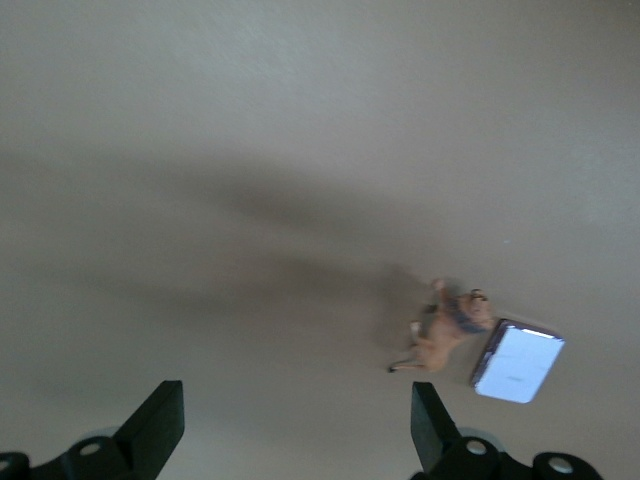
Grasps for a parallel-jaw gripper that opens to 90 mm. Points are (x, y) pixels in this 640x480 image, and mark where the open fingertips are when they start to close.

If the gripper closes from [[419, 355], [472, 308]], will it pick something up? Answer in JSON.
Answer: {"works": false, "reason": "finger_hits_object"}

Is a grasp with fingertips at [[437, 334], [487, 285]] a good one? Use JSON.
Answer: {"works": false, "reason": "slips"}

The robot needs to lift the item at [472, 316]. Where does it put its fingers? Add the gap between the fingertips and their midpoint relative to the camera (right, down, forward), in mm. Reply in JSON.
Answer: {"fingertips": [[419, 317], [478, 338]], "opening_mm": 65, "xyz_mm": [116, 77, 356]}

